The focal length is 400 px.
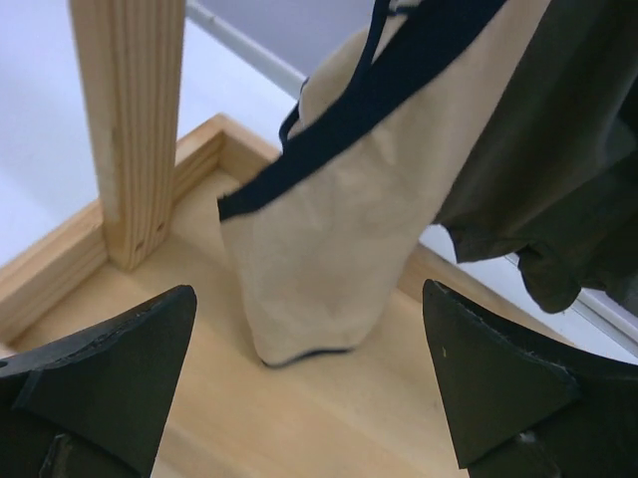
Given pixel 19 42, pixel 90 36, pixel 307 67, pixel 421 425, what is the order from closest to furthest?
pixel 90 36
pixel 421 425
pixel 19 42
pixel 307 67

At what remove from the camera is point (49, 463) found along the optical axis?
71 millimetres

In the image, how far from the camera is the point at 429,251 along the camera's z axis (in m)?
0.323

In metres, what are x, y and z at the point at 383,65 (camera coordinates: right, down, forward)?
(0.021, -0.060, 0.132)

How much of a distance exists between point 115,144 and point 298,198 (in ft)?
0.299

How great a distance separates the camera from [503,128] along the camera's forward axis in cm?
20.3

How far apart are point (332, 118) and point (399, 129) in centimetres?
2.6

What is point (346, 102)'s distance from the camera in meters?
0.143

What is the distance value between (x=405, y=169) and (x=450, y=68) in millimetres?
44

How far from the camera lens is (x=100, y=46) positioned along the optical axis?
146mm

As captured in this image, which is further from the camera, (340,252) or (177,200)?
(177,200)

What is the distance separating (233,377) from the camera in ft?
0.864

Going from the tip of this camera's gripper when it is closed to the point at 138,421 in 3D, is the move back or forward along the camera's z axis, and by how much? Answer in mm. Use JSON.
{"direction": "back", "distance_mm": 46}

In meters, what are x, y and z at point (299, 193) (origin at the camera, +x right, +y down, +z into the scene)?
(-0.009, -0.021, 0.174)

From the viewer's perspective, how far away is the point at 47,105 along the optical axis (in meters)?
0.337

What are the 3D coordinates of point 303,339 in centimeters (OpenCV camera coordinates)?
(-1.1, 6.3, 25.5)

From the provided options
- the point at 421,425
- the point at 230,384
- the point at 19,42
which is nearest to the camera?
the point at 230,384

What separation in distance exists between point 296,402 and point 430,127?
0.666 ft

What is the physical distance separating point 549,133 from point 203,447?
26.2cm

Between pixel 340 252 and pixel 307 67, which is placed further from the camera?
pixel 307 67

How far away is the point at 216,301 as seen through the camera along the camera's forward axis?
0.288 m

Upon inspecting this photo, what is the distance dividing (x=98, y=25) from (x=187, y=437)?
0.718 ft

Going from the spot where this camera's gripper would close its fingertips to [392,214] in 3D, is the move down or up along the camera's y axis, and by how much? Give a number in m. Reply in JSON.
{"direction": "up", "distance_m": 0.032}

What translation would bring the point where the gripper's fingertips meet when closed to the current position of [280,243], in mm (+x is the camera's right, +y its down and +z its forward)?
(-15, -18, 47)

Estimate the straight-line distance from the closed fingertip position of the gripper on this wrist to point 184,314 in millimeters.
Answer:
45

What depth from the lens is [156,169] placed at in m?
0.224

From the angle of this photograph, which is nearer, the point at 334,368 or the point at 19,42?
the point at 334,368
